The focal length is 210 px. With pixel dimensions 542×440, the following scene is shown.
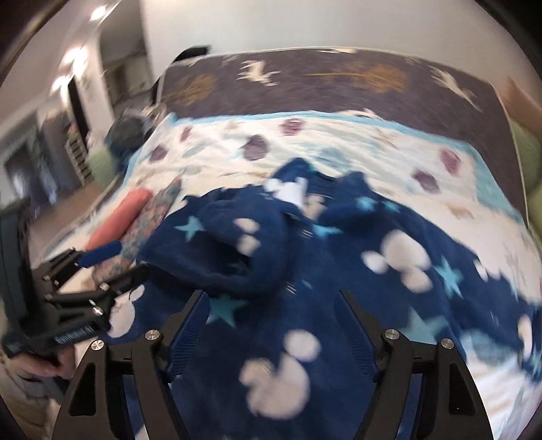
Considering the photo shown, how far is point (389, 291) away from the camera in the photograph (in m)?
0.190

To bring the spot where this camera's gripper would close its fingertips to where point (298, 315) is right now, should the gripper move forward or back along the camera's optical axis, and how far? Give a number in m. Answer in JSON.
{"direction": "forward", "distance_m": 0.053}

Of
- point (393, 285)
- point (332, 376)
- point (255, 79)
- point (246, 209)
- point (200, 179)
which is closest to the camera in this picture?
point (332, 376)

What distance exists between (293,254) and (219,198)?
0.171 metres

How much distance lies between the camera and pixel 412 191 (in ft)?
1.473

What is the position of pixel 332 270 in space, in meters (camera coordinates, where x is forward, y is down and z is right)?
(0.220, 0.036, 0.066)

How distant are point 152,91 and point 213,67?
450 mm

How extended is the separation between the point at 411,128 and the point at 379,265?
2.021 ft

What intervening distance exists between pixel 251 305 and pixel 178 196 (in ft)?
1.231

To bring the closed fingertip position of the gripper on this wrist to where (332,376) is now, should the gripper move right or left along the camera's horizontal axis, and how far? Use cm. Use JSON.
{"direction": "right", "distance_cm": 4.8}

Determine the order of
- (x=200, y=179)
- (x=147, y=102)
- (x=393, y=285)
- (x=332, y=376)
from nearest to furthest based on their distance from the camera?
(x=332, y=376), (x=393, y=285), (x=200, y=179), (x=147, y=102)

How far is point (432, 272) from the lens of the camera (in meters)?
0.180

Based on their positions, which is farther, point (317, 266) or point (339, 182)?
point (339, 182)

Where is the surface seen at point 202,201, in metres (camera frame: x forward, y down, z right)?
(0.319, -0.057, -0.111)

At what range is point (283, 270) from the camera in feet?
0.728

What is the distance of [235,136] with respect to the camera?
2.237 ft

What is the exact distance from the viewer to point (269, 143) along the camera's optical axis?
0.609 m

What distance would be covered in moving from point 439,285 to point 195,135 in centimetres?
94.2

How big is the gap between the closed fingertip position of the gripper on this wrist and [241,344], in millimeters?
79

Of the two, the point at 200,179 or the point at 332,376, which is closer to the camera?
the point at 332,376

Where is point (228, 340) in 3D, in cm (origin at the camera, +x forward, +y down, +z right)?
(17.5, 9.6, -4.1)

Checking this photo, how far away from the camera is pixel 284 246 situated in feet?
0.791

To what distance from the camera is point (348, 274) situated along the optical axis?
0.214 m

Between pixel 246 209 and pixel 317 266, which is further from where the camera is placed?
pixel 246 209

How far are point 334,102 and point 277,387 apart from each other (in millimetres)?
835

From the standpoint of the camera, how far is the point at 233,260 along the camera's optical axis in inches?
9.41

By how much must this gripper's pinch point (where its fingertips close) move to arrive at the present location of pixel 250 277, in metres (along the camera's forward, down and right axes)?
(0.078, 0.004, -0.022)
